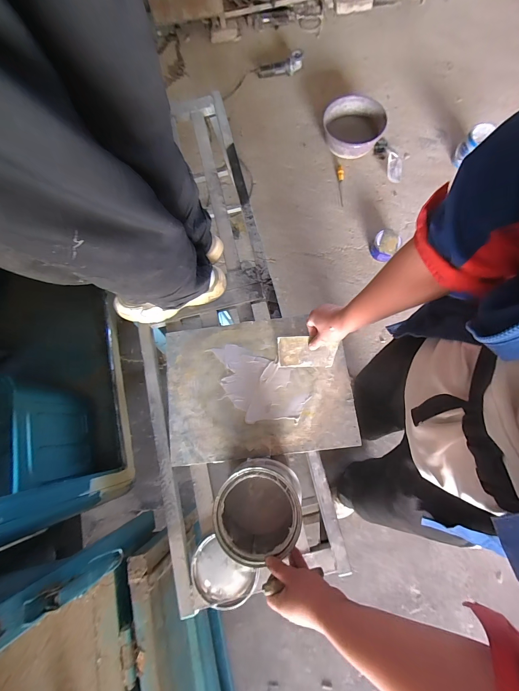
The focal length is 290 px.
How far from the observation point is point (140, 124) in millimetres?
434

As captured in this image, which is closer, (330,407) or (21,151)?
(21,151)

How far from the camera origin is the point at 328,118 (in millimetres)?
1706

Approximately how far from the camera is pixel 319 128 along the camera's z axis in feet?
5.905

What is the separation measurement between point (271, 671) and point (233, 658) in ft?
0.547

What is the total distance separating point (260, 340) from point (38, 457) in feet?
2.011

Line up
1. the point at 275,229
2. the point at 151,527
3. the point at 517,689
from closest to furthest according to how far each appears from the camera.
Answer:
the point at 517,689 → the point at 151,527 → the point at 275,229

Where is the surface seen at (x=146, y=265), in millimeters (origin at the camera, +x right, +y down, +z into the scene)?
(-167, -118, 430)

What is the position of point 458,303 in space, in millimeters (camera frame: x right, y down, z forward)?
(288, -61, 421)

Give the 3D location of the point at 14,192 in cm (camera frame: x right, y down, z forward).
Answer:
(-20.9, -13.1, 24.8)

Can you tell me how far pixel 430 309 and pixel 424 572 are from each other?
1285 millimetres

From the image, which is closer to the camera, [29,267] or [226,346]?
[29,267]

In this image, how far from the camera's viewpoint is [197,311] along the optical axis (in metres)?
0.782

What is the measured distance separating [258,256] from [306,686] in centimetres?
158.4

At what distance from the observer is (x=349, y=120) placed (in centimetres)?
175.7

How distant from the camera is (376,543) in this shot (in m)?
1.228

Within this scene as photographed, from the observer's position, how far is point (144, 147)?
47.0 cm

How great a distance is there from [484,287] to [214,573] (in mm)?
733

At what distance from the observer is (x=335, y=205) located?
167.7 centimetres

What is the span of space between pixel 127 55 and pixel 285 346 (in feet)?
1.793

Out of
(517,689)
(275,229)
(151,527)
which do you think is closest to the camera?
(517,689)

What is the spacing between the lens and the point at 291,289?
1.539 metres
